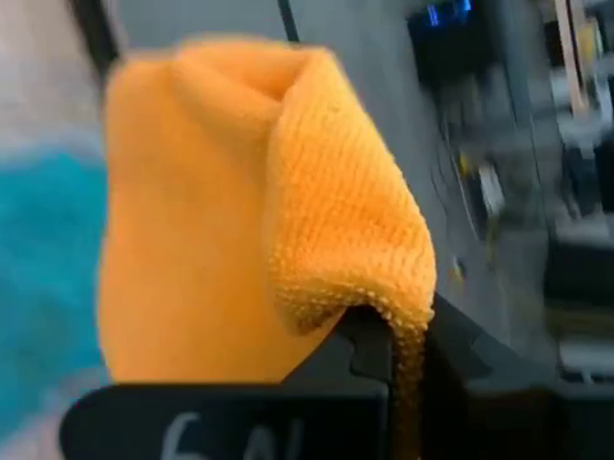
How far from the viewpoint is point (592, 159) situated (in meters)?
2.677

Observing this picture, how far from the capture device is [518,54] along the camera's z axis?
96.45 inches

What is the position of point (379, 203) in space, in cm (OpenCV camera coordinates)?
(1.7, -0.6, 9.6)

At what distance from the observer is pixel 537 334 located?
159.03 inches

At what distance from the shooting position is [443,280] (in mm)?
2611

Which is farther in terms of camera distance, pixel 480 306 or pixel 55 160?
pixel 480 306

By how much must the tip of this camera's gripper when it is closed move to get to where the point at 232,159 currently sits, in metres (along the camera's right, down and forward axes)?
(-0.044, -0.041, 0.028)

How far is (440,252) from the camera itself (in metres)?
2.627

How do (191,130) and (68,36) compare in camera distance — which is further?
(68,36)

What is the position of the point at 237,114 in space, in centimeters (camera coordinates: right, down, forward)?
(-2.1, -3.5, 13.1)

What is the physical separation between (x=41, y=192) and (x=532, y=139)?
3.440 metres

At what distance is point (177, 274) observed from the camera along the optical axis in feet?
0.500

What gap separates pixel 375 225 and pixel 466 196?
3127 mm

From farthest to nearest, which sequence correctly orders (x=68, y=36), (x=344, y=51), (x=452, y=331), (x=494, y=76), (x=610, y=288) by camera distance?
(x=610, y=288) → (x=494, y=76) → (x=344, y=51) → (x=68, y=36) → (x=452, y=331)

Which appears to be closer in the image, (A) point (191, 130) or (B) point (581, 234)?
(A) point (191, 130)

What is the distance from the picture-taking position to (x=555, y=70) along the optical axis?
8.752 ft

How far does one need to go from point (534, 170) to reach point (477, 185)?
57.7 cm

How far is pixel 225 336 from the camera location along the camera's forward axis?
0.133 metres

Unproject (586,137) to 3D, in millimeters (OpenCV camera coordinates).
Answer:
(1894, -630, 2659)

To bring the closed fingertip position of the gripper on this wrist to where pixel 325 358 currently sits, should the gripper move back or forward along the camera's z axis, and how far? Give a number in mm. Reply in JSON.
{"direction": "back", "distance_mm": 42}

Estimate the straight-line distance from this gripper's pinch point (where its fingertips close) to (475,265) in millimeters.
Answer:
3145

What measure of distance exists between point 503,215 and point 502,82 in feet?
3.506

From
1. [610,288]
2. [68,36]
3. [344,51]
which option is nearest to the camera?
[68,36]

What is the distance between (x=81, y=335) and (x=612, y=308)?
14.975 feet

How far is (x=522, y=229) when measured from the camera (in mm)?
3423

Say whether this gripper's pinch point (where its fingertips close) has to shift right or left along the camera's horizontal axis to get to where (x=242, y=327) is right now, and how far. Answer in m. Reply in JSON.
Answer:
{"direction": "left", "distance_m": 0.040}

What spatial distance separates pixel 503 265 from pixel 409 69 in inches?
73.09
